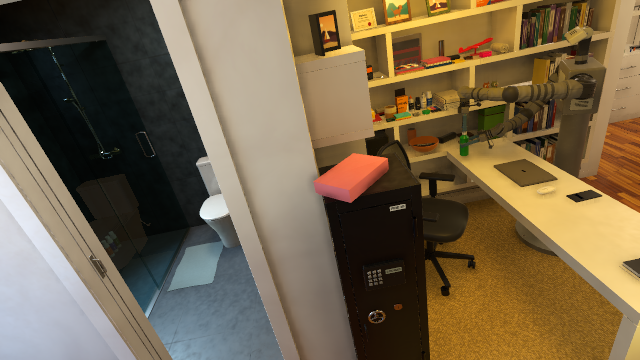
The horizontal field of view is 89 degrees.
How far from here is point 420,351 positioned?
1617 mm

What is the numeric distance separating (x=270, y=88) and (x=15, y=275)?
1332 mm

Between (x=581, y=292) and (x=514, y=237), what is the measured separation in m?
0.60

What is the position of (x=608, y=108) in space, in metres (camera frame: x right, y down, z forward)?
(2.522, -0.625, 2.848)

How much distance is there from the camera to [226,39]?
102.9 cm

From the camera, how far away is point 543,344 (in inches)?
72.01

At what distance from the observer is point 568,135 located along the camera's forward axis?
7.001 feet

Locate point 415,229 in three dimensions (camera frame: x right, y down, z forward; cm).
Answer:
(37.0, 19.2, 126.1)

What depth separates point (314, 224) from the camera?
4.483 ft

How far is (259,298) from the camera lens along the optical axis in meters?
2.54

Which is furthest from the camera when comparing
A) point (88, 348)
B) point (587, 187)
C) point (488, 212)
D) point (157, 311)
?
point (488, 212)

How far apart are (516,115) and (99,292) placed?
8.985 feet

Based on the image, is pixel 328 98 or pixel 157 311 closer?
pixel 328 98

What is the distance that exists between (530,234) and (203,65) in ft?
8.64

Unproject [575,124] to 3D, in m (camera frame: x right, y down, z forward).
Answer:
(1.633, -0.355, 2.082)

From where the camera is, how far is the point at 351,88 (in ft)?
4.43

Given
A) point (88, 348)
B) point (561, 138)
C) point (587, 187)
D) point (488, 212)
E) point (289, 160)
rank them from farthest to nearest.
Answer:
1. point (488, 212)
2. point (561, 138)
3. point (587, 187)
4. point (88, 348)
5. point (289, 160)

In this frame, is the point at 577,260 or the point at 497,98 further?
the point at 497,98

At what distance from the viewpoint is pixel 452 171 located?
114.99 inches

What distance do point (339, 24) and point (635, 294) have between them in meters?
1.60

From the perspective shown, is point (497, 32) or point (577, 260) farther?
point (497, 32)

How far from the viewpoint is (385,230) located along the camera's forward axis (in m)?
1.27

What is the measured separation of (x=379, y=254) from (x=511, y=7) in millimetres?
2004
